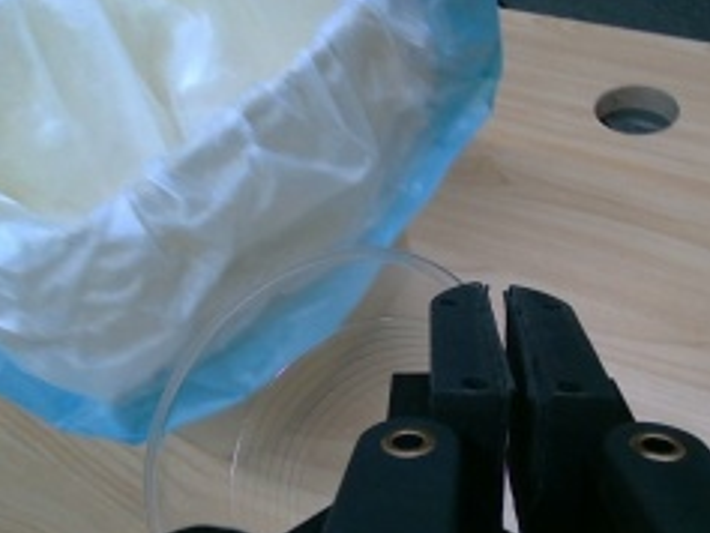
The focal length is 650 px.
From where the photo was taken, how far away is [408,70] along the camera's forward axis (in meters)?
0.232

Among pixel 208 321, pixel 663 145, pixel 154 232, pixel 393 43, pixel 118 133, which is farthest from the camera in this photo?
pixel 663 145

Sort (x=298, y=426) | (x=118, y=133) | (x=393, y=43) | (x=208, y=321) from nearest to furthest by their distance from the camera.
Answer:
(x=208, y=321)
(x=393, y=43)
(x=298, y=426)
(x=118, y=133)

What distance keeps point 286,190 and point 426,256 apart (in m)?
0.155

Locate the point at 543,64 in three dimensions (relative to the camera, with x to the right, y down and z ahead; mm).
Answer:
(127, -136, 431)

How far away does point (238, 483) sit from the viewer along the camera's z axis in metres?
0.277

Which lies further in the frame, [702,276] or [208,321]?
[702,276]

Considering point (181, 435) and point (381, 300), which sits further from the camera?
point (381, 300)

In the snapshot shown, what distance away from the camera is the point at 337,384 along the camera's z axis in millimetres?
298

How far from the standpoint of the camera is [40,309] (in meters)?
0.178

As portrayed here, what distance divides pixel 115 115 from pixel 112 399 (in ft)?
0.549

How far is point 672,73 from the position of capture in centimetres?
39.9

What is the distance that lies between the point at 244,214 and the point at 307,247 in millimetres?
35

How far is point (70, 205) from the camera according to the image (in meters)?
0.308

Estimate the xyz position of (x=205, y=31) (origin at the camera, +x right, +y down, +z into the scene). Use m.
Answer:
(-0.067, -0.108, 0.315)

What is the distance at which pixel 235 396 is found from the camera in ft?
0.676

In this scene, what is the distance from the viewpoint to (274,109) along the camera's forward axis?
199mm

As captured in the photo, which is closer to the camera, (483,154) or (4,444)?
(4,444)

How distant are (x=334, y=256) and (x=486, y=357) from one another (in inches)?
5.93

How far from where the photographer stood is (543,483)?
74 millimetres

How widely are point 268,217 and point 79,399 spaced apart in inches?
3.12

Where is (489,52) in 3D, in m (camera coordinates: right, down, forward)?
(0.050, -0.078, 0.237)

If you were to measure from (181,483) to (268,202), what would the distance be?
0.494ft
